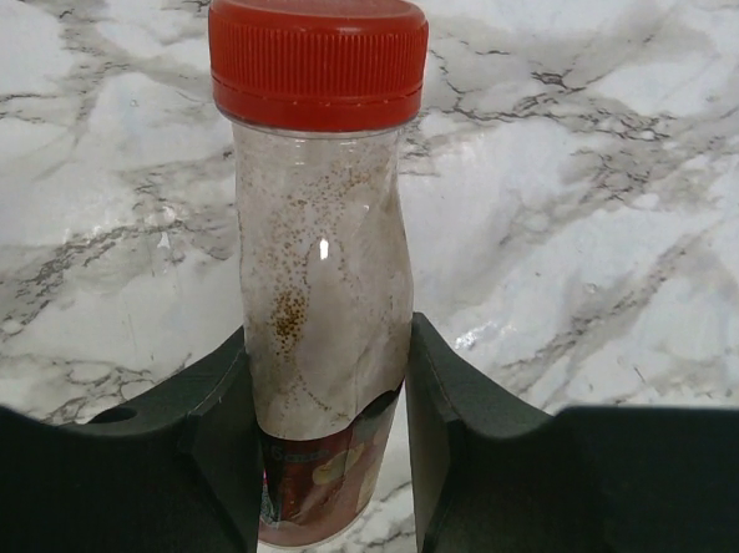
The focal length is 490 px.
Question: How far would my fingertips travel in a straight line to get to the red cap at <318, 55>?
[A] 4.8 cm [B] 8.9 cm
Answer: [B] 8.9 cm

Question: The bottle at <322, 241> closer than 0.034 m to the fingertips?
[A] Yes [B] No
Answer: [B] No

